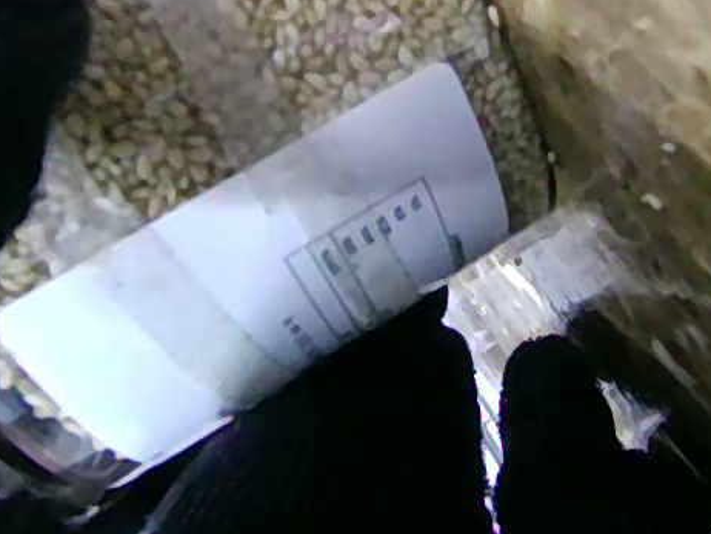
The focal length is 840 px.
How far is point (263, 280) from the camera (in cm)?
10.3
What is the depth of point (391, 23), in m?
0.102
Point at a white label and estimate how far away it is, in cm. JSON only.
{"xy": [174, 328], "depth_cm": 10.0}
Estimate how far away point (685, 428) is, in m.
0.126
